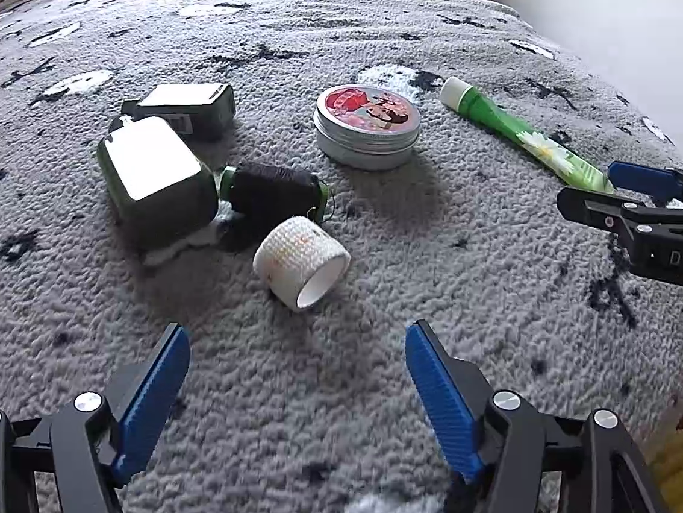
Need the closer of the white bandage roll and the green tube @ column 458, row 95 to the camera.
Pretty sure it's the white bandage roll.
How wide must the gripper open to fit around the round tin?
The round tin: about 6.4 cm.
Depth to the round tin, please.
Depth: 20.4 cm.
